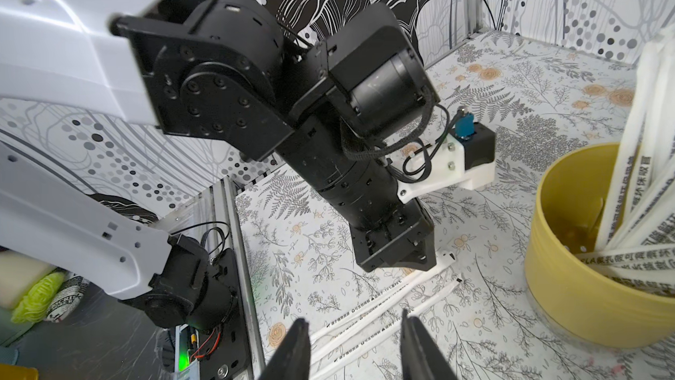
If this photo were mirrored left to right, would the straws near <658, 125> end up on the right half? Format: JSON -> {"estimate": "no"}
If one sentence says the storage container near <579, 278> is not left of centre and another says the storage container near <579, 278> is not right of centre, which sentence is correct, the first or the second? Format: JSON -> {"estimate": "the first"}
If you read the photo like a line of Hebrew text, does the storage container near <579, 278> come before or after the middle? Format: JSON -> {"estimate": "before"}
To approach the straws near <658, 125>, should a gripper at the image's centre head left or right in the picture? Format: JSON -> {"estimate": "right"}
